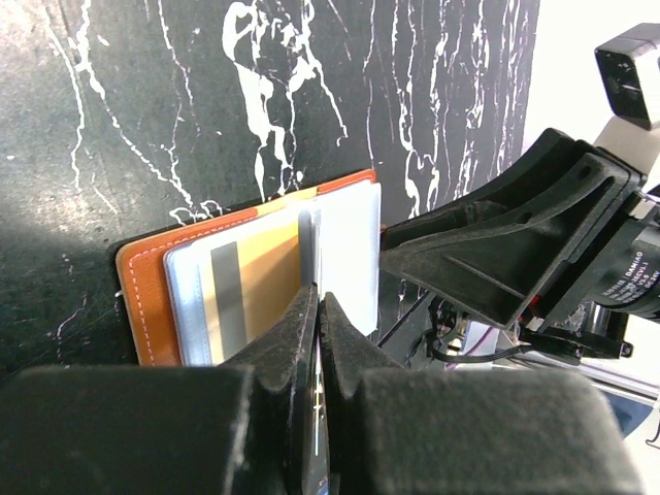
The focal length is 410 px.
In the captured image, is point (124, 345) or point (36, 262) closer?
point (36, 262)

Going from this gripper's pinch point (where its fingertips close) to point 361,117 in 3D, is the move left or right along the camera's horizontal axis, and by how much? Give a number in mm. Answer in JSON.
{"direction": "right", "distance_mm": 23}

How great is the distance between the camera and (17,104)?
98mm

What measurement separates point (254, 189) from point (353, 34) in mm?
101

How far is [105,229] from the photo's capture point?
0.122 metres

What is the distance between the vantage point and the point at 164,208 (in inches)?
5.38

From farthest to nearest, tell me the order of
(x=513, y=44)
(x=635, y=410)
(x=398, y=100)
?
(x=635, y=410)
(x=513, y=44)
(x=398, y=100)

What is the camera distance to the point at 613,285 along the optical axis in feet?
0.704

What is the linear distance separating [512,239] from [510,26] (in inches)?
13.37

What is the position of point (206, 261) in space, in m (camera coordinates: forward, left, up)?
(0.145, 0.042, -0.004)

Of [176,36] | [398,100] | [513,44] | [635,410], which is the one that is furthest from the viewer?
[635,410]

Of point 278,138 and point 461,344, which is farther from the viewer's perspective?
point 461,344

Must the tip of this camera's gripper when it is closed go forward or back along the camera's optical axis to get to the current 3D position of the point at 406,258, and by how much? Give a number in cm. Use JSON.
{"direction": "forward", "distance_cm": 8.3}

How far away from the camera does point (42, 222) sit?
10.8 centimetres

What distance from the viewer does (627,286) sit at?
0.214m

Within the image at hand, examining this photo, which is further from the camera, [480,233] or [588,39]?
[588,39]

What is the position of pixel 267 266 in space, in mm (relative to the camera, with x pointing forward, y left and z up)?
(173, 23, -7)

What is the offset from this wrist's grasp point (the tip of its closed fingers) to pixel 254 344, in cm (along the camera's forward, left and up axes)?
(-5.4, 1.4, -0.3)

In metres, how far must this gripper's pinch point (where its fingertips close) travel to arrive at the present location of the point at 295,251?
0.043

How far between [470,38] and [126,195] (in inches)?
12.81

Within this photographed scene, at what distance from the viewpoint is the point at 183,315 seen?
0.141m

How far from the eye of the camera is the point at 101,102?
11.4cm

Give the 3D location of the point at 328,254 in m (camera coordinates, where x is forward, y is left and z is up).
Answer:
(0.201, -0.003, -0.002)

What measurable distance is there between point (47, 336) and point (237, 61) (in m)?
0.112

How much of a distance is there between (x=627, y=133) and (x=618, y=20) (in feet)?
1.410

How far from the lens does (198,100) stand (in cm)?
13.9

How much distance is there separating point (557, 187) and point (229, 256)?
161 mm
